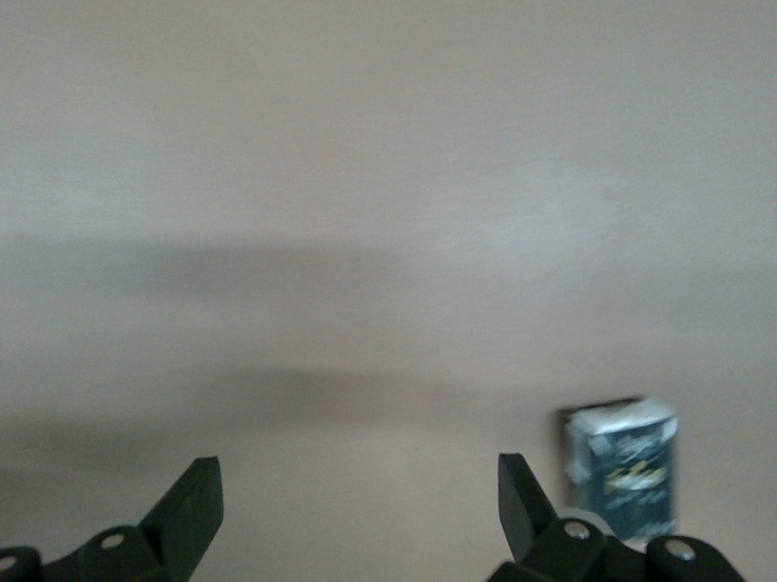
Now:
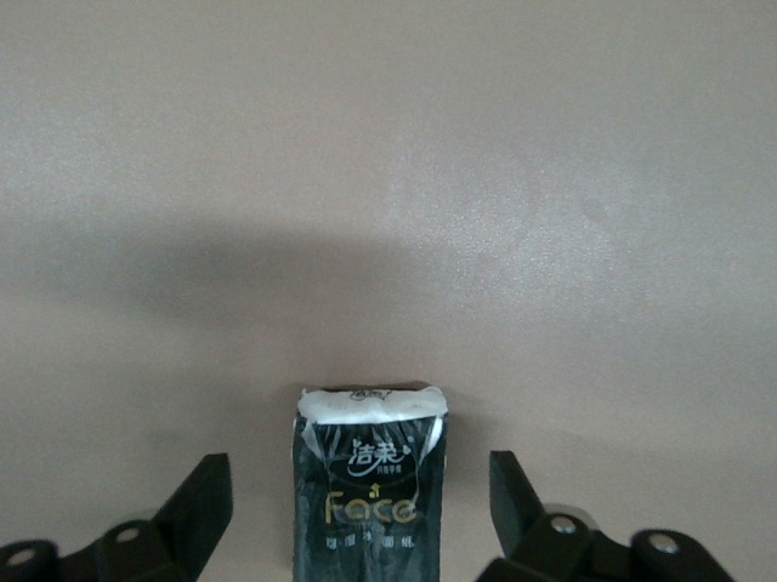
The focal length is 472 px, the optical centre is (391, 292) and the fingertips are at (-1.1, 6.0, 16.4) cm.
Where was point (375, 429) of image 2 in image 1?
[632, 431]
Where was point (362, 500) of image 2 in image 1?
[626, 477]
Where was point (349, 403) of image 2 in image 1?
[612, 414]
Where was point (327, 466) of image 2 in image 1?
[603, 459]
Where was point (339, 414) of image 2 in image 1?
[609, 424]
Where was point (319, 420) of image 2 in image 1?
[599, 430]
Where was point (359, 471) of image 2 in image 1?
[624, 459]
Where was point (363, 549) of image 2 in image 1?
[628, 507]
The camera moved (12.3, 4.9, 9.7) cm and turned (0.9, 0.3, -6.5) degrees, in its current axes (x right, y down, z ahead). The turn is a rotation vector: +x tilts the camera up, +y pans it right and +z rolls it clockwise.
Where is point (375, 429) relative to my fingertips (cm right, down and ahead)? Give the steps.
In image 1: (632, 431)
Lens distortion: small
Without the rotation = (632, 431) rotated by (-0.9, -0.3, 6.5) degrees = (612, 465)
Shift in x = 612 − 375 = 237 px
Pixels from centre = 612 − 391 = 221 px
Depth = (focal length × move right − pixels from centre × move ahead) ÷ shift = (472 × 12.3 − 221 × 9.7) ÷ 237 = (5805.6 − 2143.7) ÷ 237 = 3661.9 ÷ 237 = 15.5 cm
Right of the camera = (x − centre x) × depth ÷ focal length = (375 − 391) × 15.5 ÷ 472 = -0.5 cm
Down from the camera = (y − centre y) × depth ÷ focal length = (429 − 292) × 15.5 ÷ 472 = 4.5 cm
Offset = (right, down, depth) − fingertips = (-0.5, 4.5, 15.5) − (-1.1, 6.0, 16.4) = (0.6, -1.5, -0.9) cm
Would closing now pinch that exact spot? maybe
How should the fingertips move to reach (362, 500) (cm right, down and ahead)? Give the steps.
In image 1: (626, 477)
Lens distortion: small
Without the rotation = (626, 477) rotated by (-0.9, -0.3, 6.5) degrees = (602, 511)
Shift in x = 602 − 362 = 240 px
Pixels from centre = 602 − 391 = 211 px
Depth = (focal length × move right − pixels from centre × move ahead) ÷ shift = (472 × 12.3 − 211 × 9.7) ÷ 240 = (5805.6 − 2046.7) ÷ 240 = 3758.9 ÷ 240 = 15.7 cm
Right of the camera = (x − centre x) × depth ÷ focal length = (362 − 391) × 15.7 ÷ 472 = -1.0 cm
Down from the camera = (y − centre y) × depth ÷ focal length = (500 − 292) × 15.7 ÷ 472 = 6.9 cm
Offset = (right, down, depth) − fingertips = (-1.0, 6.9, 15.7) − (-1.1, 6.0, 16.4) = (0.1, 0.9, -0.7) cm
Would closing now pinch that exact spot? yes
